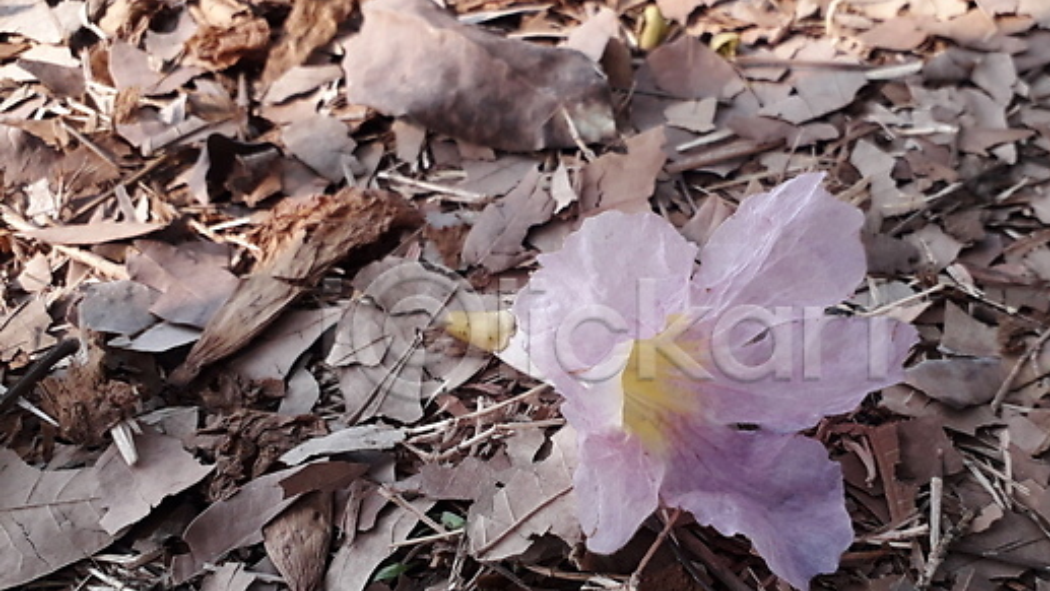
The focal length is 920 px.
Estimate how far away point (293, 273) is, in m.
0.170
